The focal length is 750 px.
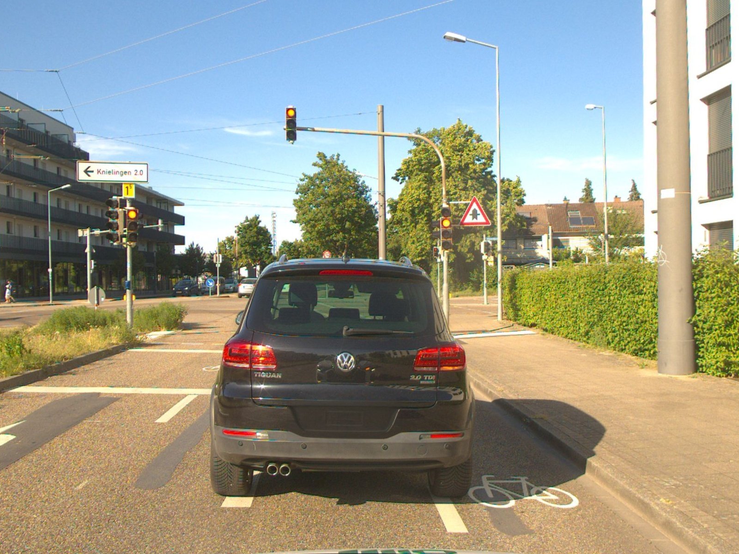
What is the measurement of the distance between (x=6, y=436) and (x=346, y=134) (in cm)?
1380

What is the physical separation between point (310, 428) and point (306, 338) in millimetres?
538

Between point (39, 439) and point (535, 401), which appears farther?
point (535, 401)

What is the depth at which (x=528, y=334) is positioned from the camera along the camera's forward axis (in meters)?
18.9

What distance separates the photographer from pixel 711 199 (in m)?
17.4

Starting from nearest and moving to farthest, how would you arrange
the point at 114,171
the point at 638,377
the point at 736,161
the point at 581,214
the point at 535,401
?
the point at 535,401 < the point at 638,377 < the point at 736,161 < the point at 114,171 < the point at 581,214

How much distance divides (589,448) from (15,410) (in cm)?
626

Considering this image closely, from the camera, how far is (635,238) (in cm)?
6206

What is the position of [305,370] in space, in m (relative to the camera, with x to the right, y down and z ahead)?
(-0.40, 0.56, 4.73)

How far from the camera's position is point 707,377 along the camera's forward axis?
1033 centimetres

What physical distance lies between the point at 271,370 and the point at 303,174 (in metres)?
65.1

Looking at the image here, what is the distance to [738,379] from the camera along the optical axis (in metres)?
10.1

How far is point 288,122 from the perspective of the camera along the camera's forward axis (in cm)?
1924

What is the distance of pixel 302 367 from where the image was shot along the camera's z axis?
467cm

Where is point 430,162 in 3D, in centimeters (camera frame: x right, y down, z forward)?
(410, -740, 5060)

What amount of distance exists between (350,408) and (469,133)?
48824mm

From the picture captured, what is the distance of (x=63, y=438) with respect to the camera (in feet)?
23.0

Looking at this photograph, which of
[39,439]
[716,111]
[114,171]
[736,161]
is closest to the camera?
[39,439]

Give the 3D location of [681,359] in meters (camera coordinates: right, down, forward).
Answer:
(4.47, 1.14, 10.79)

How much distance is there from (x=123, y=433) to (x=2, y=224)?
5996cm

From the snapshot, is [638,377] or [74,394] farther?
[638,377]

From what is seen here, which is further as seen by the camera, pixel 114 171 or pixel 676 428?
pixel 114 171

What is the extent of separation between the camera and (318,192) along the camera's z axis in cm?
6700
